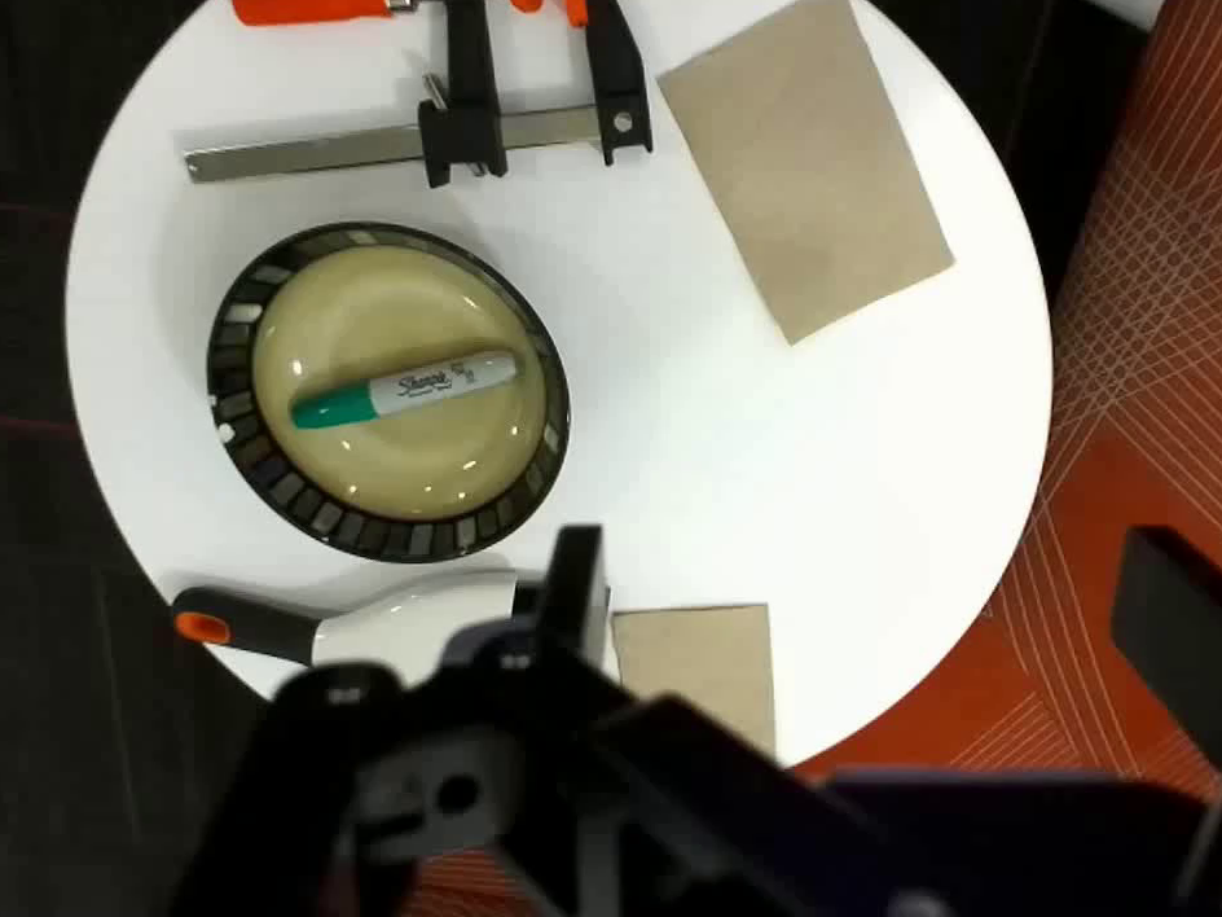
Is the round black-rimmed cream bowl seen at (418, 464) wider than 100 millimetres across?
Yes.
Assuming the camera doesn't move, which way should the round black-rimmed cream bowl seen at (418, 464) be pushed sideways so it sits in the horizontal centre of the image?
Right.
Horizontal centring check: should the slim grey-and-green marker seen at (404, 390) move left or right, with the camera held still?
Right.
